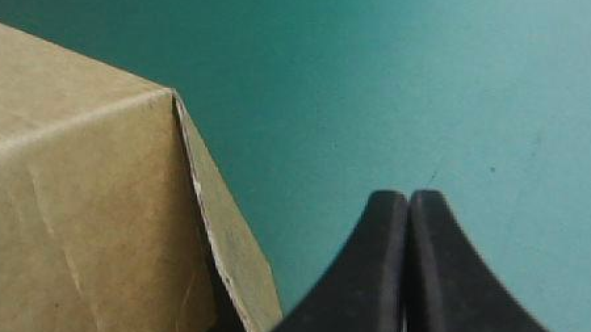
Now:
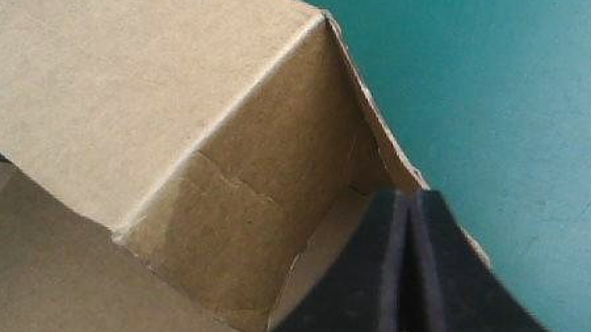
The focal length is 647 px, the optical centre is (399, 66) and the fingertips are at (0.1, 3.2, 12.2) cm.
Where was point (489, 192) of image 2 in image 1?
[332, 197]
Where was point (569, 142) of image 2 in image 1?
[399, 146]
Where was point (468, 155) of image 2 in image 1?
[310, 167]
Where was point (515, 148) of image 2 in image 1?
[353, 156]
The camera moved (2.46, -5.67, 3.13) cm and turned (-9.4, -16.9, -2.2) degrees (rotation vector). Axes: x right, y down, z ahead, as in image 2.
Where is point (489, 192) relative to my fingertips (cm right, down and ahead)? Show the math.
In image 1: (332, 197)
Lens distortion: small
Corrected for the turn = (332, 197) rotated by (9.4, 16.9, 2.2) degrees = (521, 90)
Parallax in y = 90 − 192 = -102 px
Pixels from centre = 90 − 66 = 24 px
Depth = (focal length × move down − pixels from centre × move ahead) ÷ parallax = (647 × (-5.67) − 24 × 3.13) ÷ (-102) = (-3668.49 − 75.12) ÷ (-102) = -3743.61 ÷ (-102) = 36.7 cm
Right of the camera = (x − centre x) × depth ÷ focal length = (489 − 399) × 36.7 ÷ 647 = 5.1 cm
Down from the camera = (y − centre y) × depth ÷ focal length = (192 − 66) × 36.7 ÷ 647 = 7.1 cm
From the fingertips = (right, down, depth) − fingertips = (5.1, 7.1, 36.7) − (0.1, 3.2, 12.2) = (5.0, 3.9, 24.5) cm
Would the fingertips close on that exact spot? no
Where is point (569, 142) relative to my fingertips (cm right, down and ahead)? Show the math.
In image 1: (399, 146)
Lens distortion: small
Corrected for the turn = (399, 146) rotated by (9.4, 16.9, 2.2) degrees = (594, 44)
Parallax in y = 44 − 142 = -98 px
Pixels from centre = 44 − 66 = -22 px
Depth = (focal length × move down − pixels from centre × move ahead) ÷ parallax = (647 × (-5.67) − (-22) × 3.13) ÷ (-98) = (-3668.49 − (-68.86)) ÷ (-98) = -3599.63 ÷ (-98) = 36.7 cm
Right of the camera = (x − centre x) × depth ÷ focal length = (569 − 399) × 36.7 ÷ 647 = 9.6 cm
Down from the camera = (y − centre y) × depth ÷ focal length = (142 − 66) × 36.7 ÷ 647 = 4.3 cm
From the fingertips = (right, down, depth) − fingertips = (9.6, 4.3, 36.7) − (0.1, 3.2, 12.2) = (9.5, 1.1, 24.5) cm
Would the fingertips close on that exact spot? no
